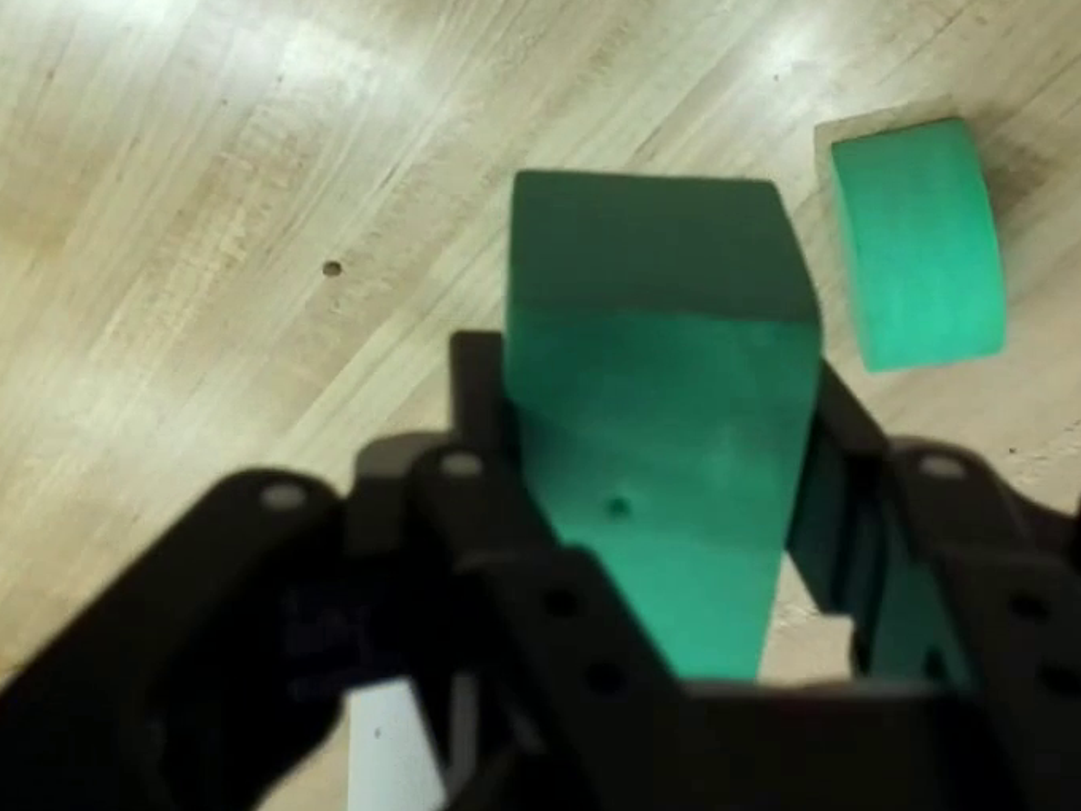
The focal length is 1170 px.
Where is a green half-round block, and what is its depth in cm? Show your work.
Location: (908, 174)
Edge pixels: (902, 129), (939, 365)
Apparent size = sqrt((939 - 902)**2 + (365 - 129)**2) = 239 px
Real size ~ 7.0 cm
Distance from the camera = focal length * real size / apparent size = 1170 * 7.0 / 239 = 34.3 cm
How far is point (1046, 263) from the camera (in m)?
0.368
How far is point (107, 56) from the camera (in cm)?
34.5
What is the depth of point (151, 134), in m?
0.362
